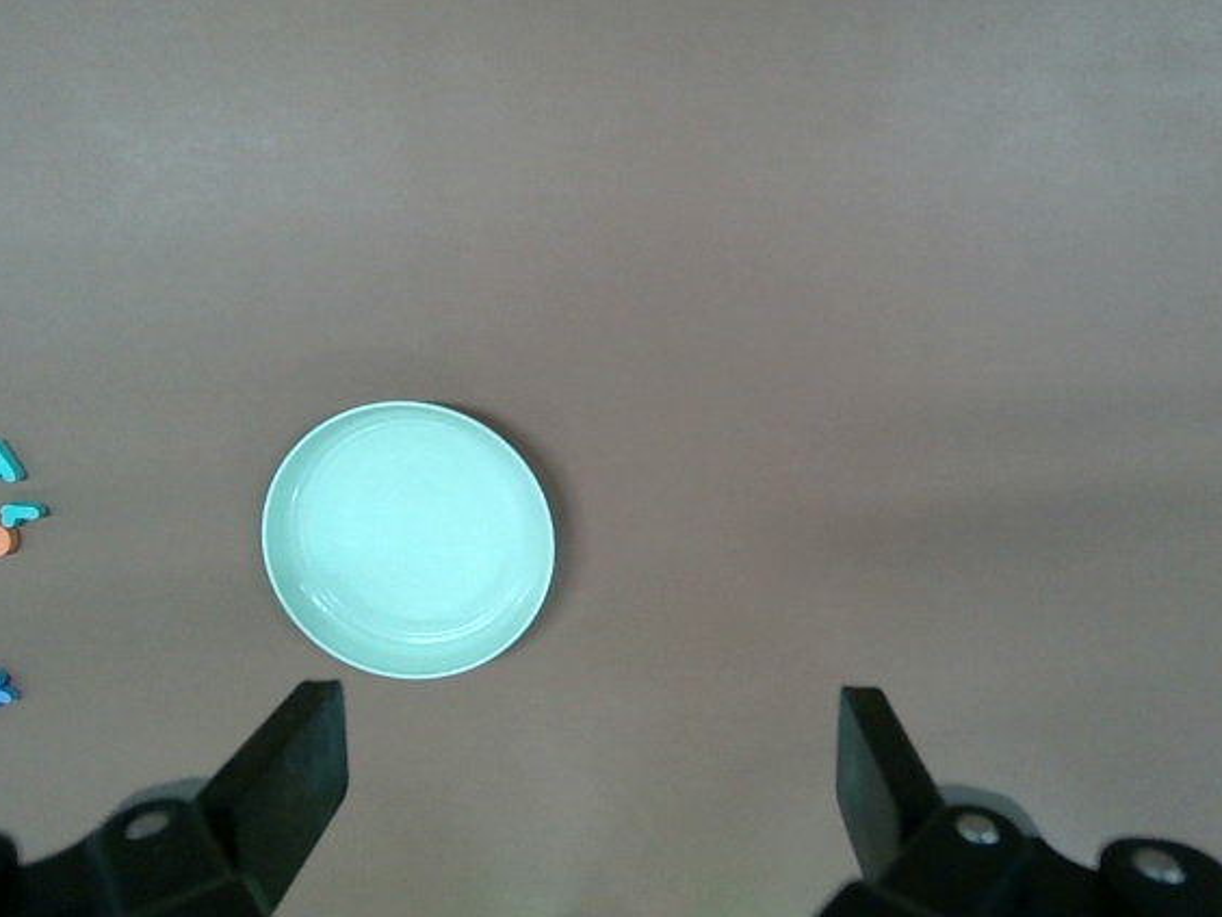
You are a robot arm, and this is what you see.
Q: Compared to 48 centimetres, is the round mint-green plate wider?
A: no
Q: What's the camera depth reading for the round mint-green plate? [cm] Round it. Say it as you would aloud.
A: fifty-nine centimetres
